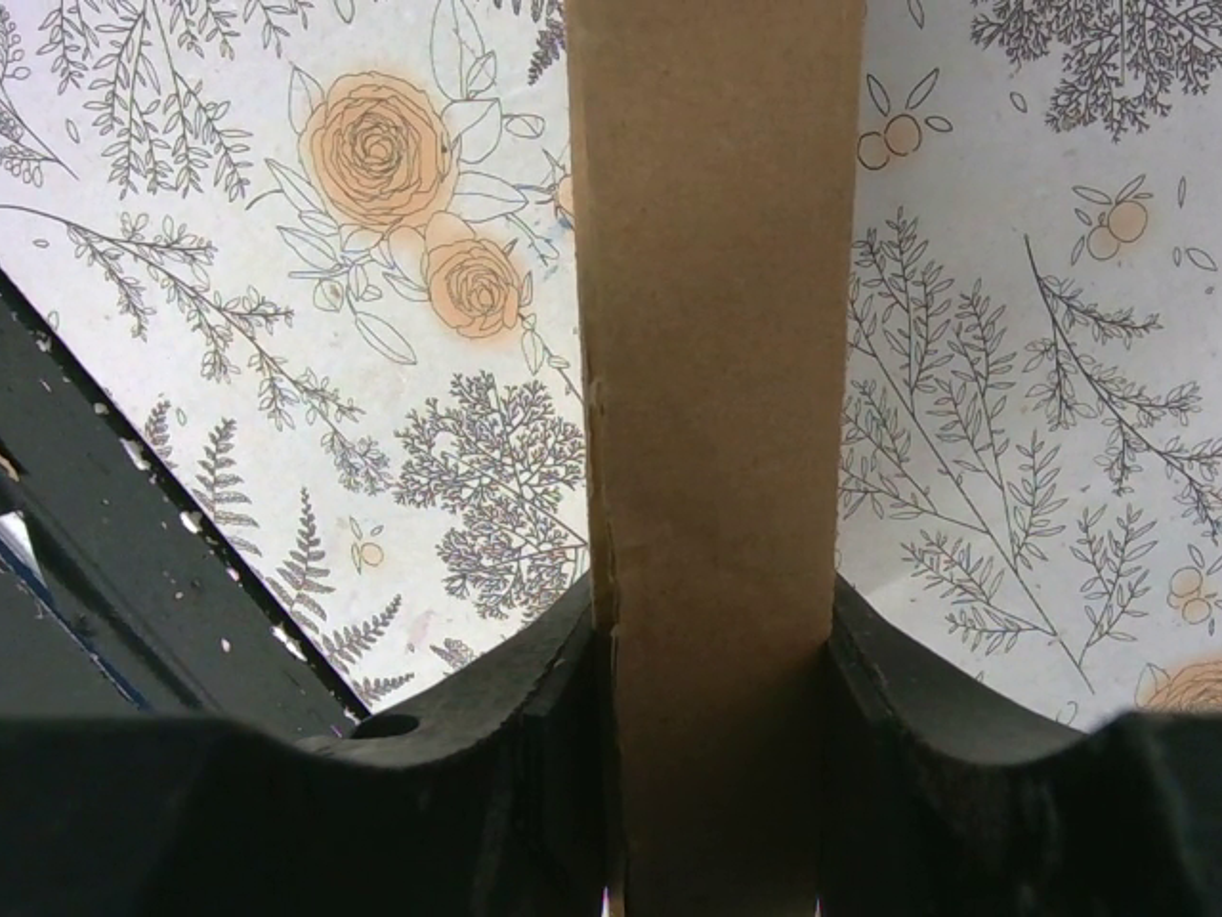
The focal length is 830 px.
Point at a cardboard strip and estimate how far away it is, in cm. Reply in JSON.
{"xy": [711, 81], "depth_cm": 7.8}
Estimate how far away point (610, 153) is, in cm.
7.9
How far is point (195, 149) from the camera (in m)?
0.217
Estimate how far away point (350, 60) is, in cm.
20.7
